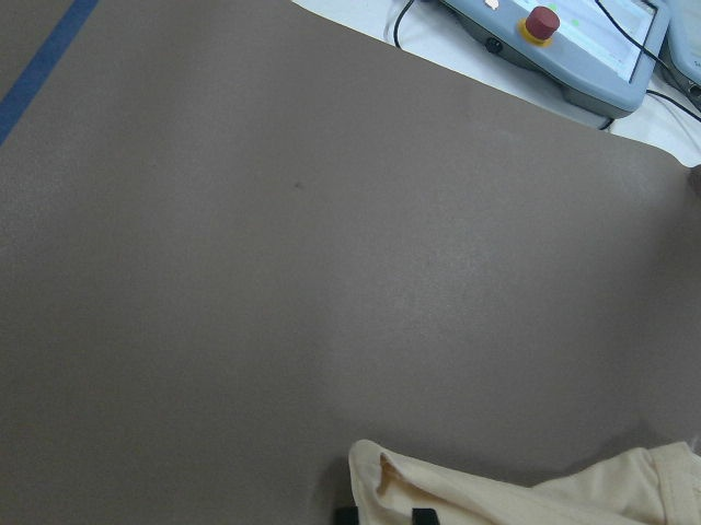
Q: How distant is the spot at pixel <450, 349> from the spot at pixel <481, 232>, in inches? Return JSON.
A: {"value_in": 2.7}
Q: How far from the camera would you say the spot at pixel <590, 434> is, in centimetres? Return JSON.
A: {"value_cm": 22.8}
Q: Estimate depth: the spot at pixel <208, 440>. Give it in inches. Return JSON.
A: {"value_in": 7.0}
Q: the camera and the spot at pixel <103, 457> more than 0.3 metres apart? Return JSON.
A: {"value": false}
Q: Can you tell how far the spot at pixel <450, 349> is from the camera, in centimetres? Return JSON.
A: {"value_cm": 22.4}
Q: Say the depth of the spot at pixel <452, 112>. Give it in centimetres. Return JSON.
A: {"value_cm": 28.9}
